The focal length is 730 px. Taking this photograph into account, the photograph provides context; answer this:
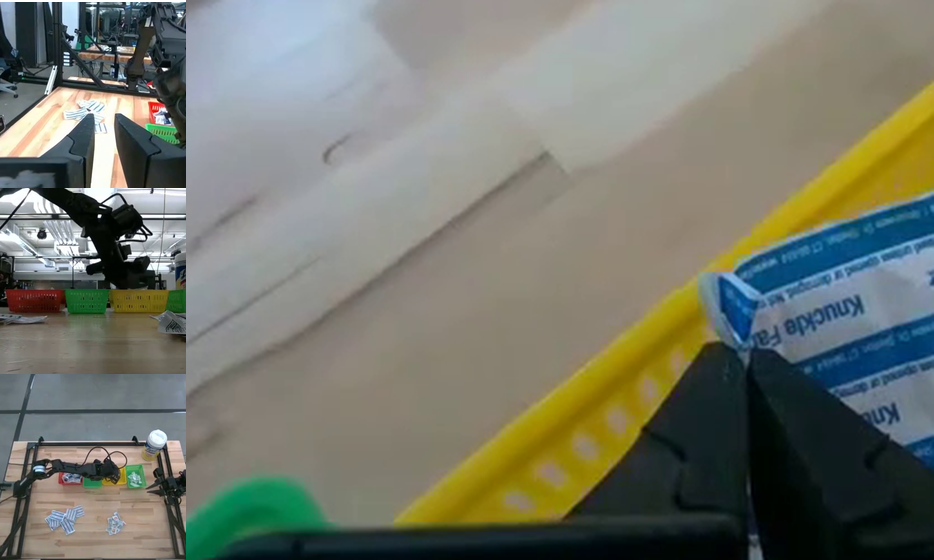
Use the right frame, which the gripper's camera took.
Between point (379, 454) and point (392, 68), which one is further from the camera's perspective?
point (392, 68)

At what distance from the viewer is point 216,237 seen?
7.87 inches

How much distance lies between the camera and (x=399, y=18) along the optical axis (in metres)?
0.216

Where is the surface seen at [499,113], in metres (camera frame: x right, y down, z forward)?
(-0.015, -0.045, 0.199)

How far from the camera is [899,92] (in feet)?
0.590

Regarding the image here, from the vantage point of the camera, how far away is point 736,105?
188 millimetres

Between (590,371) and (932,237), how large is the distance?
0.056 meters

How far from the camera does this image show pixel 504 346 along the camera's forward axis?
176 mm

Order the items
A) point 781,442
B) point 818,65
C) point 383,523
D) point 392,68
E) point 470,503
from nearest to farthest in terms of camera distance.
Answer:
1. point 781,442
2. point 470,503
3. point 383,523
4. point 818,65
5. point 392,68

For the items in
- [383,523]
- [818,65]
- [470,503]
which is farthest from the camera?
[818,65]

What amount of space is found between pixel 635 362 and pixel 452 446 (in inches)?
2.82

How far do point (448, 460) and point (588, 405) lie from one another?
0.067 m

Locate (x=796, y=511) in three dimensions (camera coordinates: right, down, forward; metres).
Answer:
(0.025, 0.024, 0.074)

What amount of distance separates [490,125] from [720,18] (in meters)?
0.071

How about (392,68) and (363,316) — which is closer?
(363,316)

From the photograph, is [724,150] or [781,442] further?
[724,150]

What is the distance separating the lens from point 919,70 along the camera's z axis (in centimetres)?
18.1

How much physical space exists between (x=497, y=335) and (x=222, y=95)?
10.8cm

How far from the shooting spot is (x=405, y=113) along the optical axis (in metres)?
0.204

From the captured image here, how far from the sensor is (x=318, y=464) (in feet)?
0.571

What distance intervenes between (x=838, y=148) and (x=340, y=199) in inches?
5.10

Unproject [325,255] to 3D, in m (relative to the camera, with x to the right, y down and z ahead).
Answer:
(-0.057, -0.006, 0.193)

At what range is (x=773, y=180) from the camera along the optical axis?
17.8 centimetres
